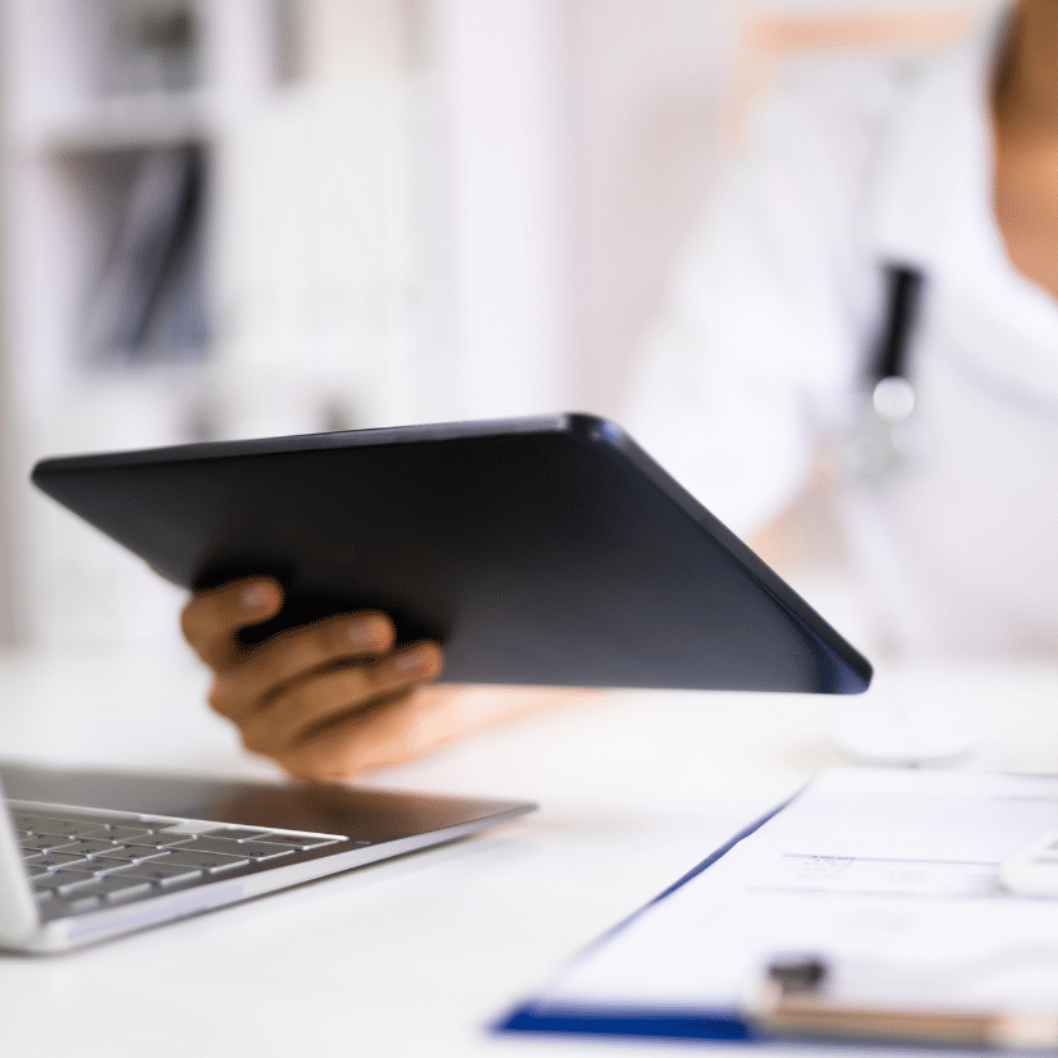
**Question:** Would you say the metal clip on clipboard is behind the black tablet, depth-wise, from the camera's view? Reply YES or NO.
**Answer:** NO

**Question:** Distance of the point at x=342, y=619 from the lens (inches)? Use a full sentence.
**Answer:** As far as I can tell, the point at x=342, y=619 is 24.4 in from the camera.

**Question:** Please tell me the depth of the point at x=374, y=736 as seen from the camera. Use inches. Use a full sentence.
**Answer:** The point at x=374, y=736 has a depth from the camera of 26.0 in.

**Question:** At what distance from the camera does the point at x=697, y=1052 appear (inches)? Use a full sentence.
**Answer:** The depth of the point at x=697, y=1052 is 13.6 in.

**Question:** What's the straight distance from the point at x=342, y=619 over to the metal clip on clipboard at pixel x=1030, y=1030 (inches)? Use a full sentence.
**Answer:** The straight-line distance between the point at x=342, y=619 and the metal clip on clipboard at pixel x=1030, y=1030 is 14.3 in.

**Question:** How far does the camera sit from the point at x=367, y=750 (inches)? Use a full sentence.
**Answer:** The estimated depth of the point at x=367, y=750 from the camera is 26.0 in.

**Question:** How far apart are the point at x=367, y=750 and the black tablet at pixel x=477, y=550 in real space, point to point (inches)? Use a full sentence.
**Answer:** A straight line from the point at x=367, y=750 to the black tablet at pixel x=477, y=550 would be 6.6 in long.

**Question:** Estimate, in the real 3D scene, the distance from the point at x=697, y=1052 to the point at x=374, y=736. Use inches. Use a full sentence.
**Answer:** distance from the point at x=697, y=1052 to the point at x=374, y=736 is roughly 13.6 in

